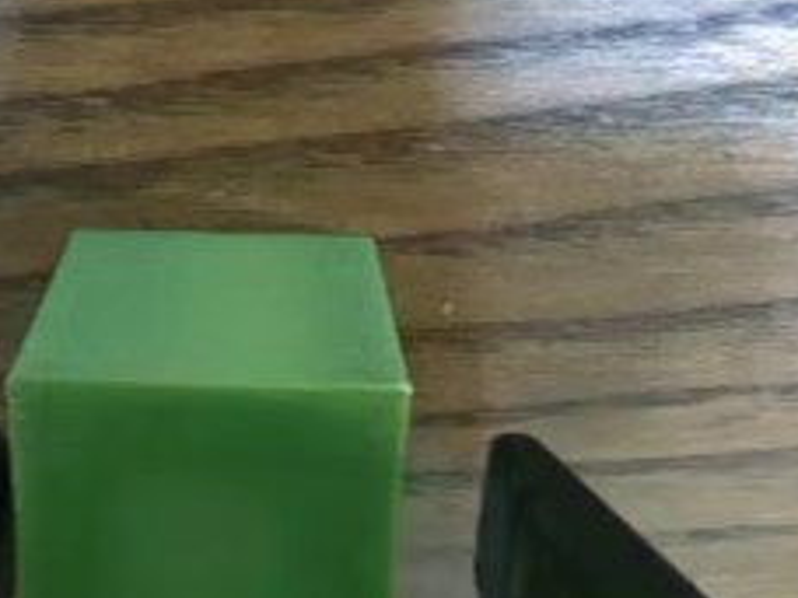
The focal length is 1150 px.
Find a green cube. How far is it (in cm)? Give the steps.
Position in the image: (204, 386)
Edge pixels: (17, 464), (402, 473)
Size in pixels = √((402 - 17)² + (473 - 464)²) = 385 px
Physical size ≈ 2.5 cm
Distance from the camera = focal length · physical size / size in pixels = 1150 · 2.5 / 385 = 7.5 cm
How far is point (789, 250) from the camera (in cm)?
9.8
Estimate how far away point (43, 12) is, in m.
0.093
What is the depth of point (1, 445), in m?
0.084
